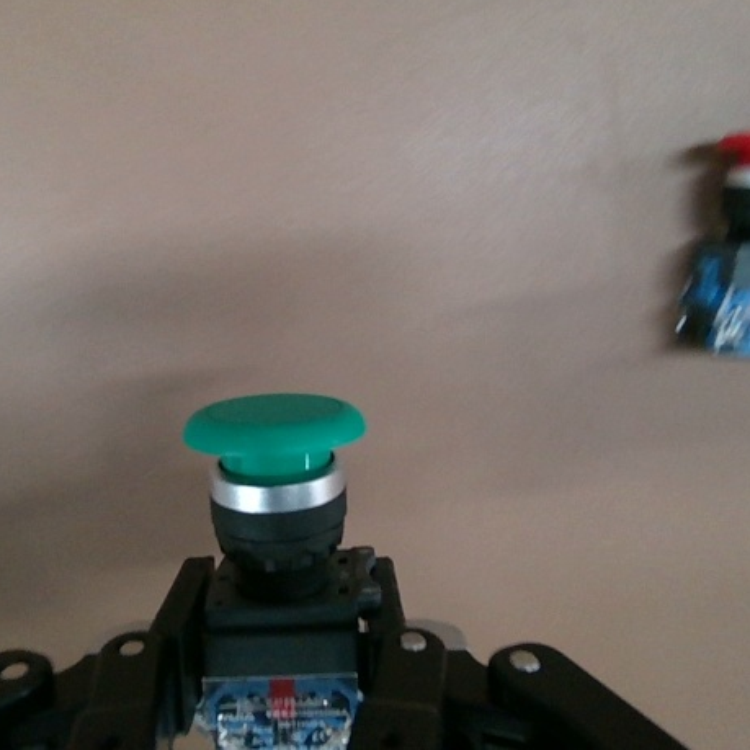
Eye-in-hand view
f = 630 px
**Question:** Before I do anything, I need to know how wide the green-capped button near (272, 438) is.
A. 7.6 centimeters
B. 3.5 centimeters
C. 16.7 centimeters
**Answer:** B. 3.5 centimeters

